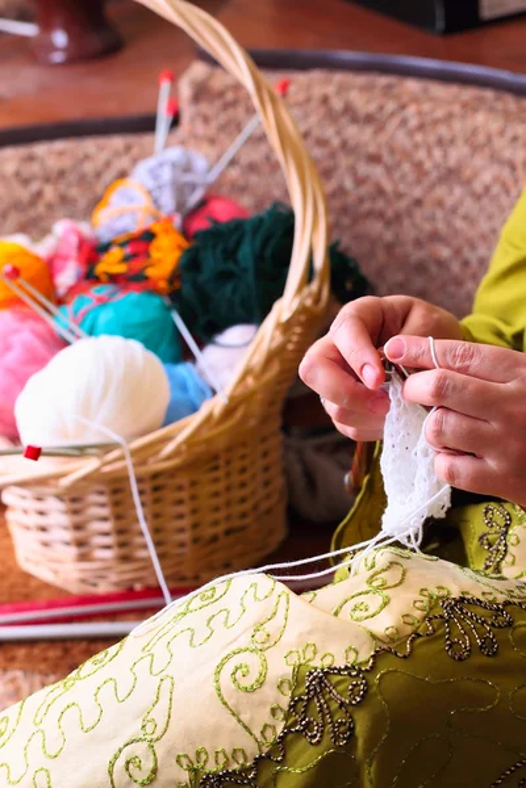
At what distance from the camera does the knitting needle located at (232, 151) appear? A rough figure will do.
133cm
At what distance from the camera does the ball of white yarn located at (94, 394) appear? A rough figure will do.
108cm
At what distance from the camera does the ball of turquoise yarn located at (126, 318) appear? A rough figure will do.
121cm
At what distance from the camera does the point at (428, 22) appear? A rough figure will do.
142cm
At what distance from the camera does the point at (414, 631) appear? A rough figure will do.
84cm
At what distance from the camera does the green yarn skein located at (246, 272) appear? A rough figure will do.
121cm
